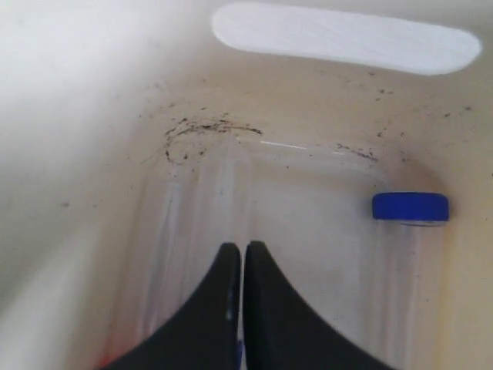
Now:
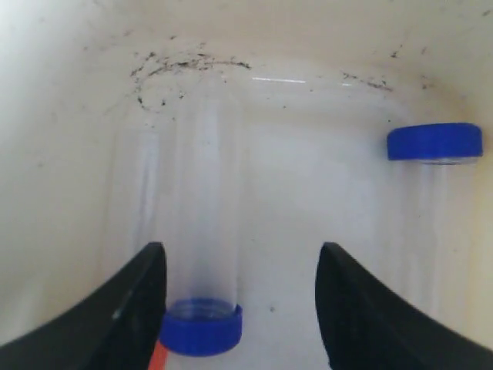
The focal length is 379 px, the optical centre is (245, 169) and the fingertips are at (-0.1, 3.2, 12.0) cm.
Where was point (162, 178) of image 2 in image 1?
[180, 222]
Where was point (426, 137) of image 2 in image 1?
[405, 202]
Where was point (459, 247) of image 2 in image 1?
[430, 298]
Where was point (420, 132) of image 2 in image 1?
[401, 197]
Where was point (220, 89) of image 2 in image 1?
[236, 149]
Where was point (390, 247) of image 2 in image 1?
[373, 294]
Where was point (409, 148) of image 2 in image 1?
[391, 210]
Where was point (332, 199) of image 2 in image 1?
[324, 248]
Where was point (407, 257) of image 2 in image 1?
[386, 304]
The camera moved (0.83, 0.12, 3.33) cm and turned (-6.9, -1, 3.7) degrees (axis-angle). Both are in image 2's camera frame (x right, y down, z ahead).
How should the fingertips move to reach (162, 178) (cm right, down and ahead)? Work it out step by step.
Match in image 1: (180, 222)
Lens distortion: small
Corrected for the turn = (180, 222) rotated by (6.9, 1, -3.7) degrees = (189, 180)
Shift in x = 189 − 162 = 27 px
Pixels from centre = 189 − 245 = -56 px
Depth = (focal length × move right − pixels from centre × move ahead) / shift = (379 × 0.83 − (-56) × 3.33) / 27 = (314.57 − (-186.48)) / 27 = 501.05 / 27 = 18.6 cm
Right of the camera = (x − centre x) × depth / focal length = (162 − 245) × 18.6 / 379 = -4.1 cm
Down from the camera = (y − centre y) × depth / focal length = (178 − 169) × 18.6 / 379 = 0.4 cm
Offset = (right, down, depth) − fingertips = (-4.1, 0.4, 18.6) − (-0.1, 3.2, 12.0) = (-4.0, -2.8, 6.6) cm
Between the fingers? no
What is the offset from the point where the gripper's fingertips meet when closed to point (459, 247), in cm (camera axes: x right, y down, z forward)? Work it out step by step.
Match in image 1: (430, 298)
Lens distortion: small
Corrected for the turn = (430, 298) rotated by (6.9, 1, -3.7) degrees = (439, 238)
Shift in x = 439 − 459 = -20 px
Pixels from centre = 439 − 245 = 194 px
Depth = (focal length × move right − pixels from centre × move ahead) / shift = (379 × 0.83 − 194 × 3.33) / (-20) = (314.57 − 646.02) / (-20) = -331.45 / (-20) = 16.6 cm
Right of the camera = (x − centre x) × depth / focal length = (459 − 245) × 16.6 / 379 = 9.4 cm
Down from the camera = (y − centre y) × depth / focal length = (247 − 169) × 16.6 / 379 = 3.4 cm
Offset = (right, down, depth) − fingertips = (9.4, 3.4, 16.6) − (-0.1, 3.2, 12.0) = (9.5, 0.2, 4.6) cm
Between the fingers? no
